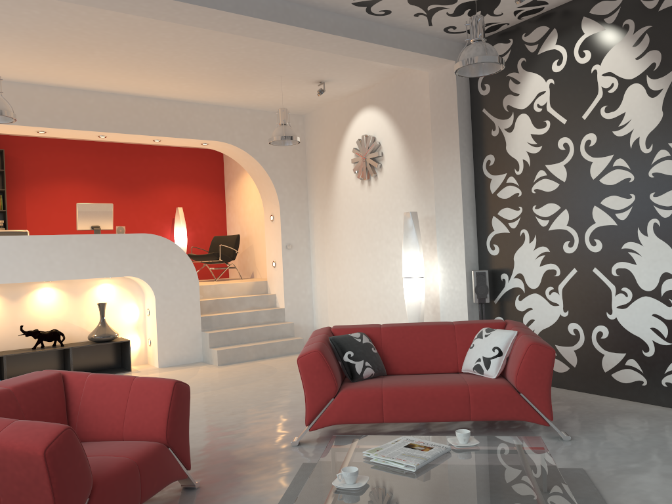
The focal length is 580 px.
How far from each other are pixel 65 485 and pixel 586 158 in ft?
15.2

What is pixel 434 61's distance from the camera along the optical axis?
604 cm

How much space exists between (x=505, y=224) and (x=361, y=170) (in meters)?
2.39

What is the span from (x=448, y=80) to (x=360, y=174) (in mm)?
1923

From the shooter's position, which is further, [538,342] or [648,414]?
[648,414]

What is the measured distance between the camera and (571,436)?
4.05m

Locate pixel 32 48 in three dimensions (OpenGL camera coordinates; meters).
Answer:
(-2.97, 1.99, -5.70)

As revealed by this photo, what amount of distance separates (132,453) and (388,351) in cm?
229

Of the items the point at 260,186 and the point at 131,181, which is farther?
the point at 131,181

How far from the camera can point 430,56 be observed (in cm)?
587

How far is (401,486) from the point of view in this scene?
2591 millimetres

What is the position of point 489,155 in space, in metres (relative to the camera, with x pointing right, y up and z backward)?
(1.58, 1.00, -6.00)

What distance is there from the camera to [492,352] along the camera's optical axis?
4.29m

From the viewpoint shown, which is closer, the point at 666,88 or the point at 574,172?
the point at 666,88

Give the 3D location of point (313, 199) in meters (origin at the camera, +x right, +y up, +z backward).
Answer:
(-0.34, 0.79, -8.76)

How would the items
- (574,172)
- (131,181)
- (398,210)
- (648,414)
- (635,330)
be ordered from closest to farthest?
(648,414)
(635,330)
(574,172)
(398,210)
(131,181)

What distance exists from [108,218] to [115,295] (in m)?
1.05

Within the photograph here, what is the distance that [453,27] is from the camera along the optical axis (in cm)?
567

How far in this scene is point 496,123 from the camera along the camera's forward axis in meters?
5.91

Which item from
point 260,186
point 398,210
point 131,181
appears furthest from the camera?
point 131,181

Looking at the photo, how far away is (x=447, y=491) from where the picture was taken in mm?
2517

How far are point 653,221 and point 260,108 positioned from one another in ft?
18.0

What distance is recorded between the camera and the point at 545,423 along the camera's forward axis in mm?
3960
